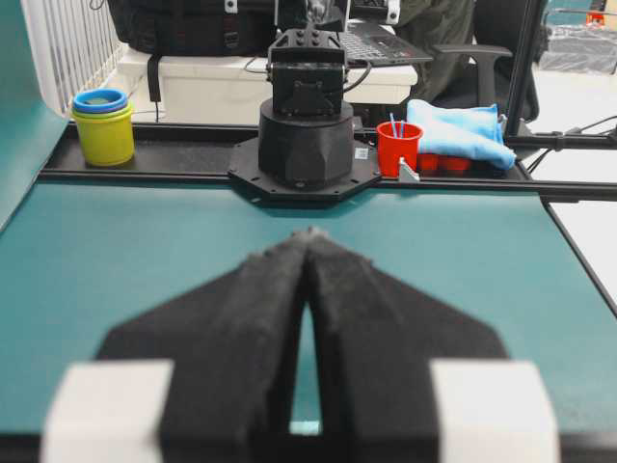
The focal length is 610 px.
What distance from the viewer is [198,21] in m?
1.035

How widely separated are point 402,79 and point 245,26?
287 mm

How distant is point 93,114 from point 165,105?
53.0cm

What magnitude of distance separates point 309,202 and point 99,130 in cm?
21.2

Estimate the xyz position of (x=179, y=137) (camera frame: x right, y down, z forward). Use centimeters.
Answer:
(-12.6, -9.6, 65.5)

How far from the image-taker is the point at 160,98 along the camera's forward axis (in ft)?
3.512

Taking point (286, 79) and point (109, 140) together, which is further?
point (109, 140)

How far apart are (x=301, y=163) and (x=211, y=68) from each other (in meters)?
0.599

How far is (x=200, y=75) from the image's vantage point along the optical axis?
105.5 centimetres

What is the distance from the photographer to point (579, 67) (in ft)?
9.753

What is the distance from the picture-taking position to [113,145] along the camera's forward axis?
586mm

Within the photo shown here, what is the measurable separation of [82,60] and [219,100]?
404 mm

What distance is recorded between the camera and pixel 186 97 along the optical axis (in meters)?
1.073

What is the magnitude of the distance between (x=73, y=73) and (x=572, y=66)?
2.536 meters

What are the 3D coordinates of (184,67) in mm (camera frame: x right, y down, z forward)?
(-192, -274, 1045)

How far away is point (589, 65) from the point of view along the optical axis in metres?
2.968

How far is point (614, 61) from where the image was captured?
116.47 inches

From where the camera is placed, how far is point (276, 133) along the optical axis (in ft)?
1.663

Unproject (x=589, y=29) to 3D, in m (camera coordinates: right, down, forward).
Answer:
(1.381, -0.937, 2.882)
